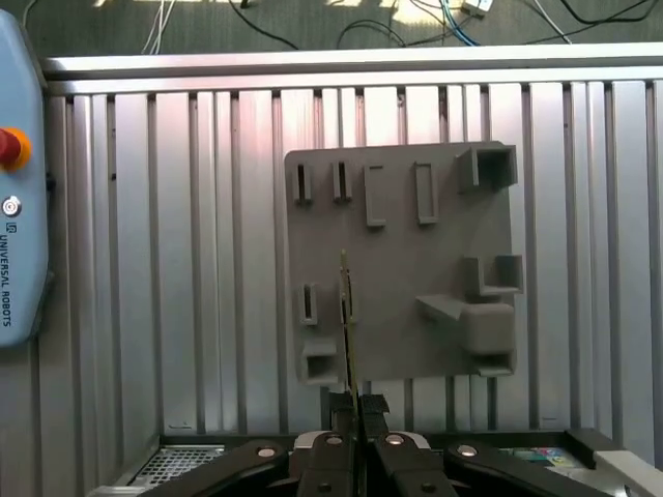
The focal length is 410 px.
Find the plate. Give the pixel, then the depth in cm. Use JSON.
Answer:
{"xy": [435, 238], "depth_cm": 38.1}

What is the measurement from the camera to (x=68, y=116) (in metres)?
0.39

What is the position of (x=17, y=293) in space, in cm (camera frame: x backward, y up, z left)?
(-35.0, -3.4, 27.0)

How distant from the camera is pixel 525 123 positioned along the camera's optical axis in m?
0.39

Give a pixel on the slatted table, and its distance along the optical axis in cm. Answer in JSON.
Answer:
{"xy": [167, 260], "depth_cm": 38.8}

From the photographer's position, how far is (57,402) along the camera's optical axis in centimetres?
38.7

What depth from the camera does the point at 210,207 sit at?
38.9cm

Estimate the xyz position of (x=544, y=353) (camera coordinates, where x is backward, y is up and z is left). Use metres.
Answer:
(-0.386, -0.094, -0.203)

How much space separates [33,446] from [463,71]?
0.54 m

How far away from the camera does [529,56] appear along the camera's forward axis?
0.39m

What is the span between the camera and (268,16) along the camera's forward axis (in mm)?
1220

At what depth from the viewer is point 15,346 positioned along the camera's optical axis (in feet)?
1.18

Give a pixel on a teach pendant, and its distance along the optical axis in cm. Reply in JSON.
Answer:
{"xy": [16, 207], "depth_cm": 34.9}

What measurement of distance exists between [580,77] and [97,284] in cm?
50.1

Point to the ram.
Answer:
[344,322]

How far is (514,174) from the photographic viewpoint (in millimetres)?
344

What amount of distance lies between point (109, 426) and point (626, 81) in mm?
594

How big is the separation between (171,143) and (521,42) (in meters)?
1.23
